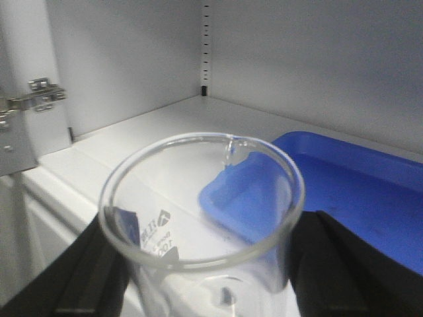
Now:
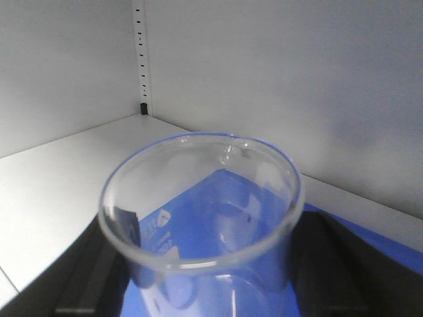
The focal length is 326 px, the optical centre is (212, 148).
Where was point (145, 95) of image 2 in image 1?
[205, 79]
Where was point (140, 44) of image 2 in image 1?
[206, 35]
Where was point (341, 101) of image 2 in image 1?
[387, 78]
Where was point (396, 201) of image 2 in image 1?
out of view
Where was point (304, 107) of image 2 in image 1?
[355, 85]
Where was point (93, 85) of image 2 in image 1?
[169, 69]
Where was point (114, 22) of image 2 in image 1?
[188, 16]
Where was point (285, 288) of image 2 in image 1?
on the gripper
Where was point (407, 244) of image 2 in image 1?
out of view
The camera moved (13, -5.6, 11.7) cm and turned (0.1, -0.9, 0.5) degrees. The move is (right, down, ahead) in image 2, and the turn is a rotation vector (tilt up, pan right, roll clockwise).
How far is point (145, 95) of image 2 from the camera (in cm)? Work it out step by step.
In image 1: (205, 79)
Lens distortion: small
Corrected for the turn = (205, 79) rotated by (-0.1, 0.9, -0.5) degrees = (210, 80)
Parallax in x = 210 - 145 = 65 px
Pixels from centre = 210 - 212 = -2 px
Depth = (focal length × move right - pixels from centre × move ahead) / parallax = (326 × 13 - (-2) × 11.7) / 65 = (4238 - (-23.4)) / 65 = 4261.4 / 65 = 65.6 cm
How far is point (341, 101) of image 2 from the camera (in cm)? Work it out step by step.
In image 1: (387, 78)
Lens distortion: small
Corrected for the turn = (387, 78) rotated by (-0.1, 0.9, -0.5) degrees = (393, 76)
Parallax in x = 393 - 341 = 52 px
Pixels from centre = 393 - 212 = 181 px
Depth = (focal length × move right - pixels from centre × move ahead) / parallax = (326 × 13 - 181 × 11.7) / 52 = (4238 - 2117.7) / 52 = 2120.3 / 52 = 40.8 cm
